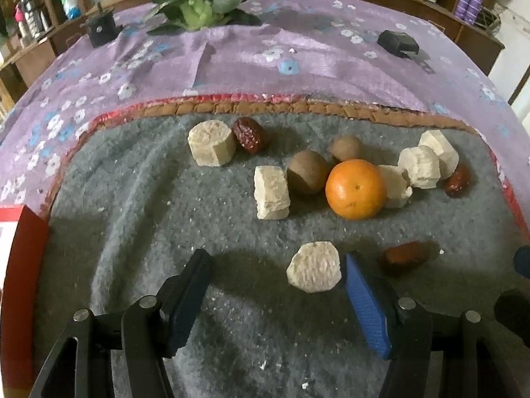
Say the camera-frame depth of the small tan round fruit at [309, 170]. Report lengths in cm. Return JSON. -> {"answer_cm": 13.2}
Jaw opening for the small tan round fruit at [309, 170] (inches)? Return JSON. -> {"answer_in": 0.9}
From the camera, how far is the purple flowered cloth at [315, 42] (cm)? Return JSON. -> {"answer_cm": 23.3}
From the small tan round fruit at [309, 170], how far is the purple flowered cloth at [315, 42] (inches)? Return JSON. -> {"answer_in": 7.4}
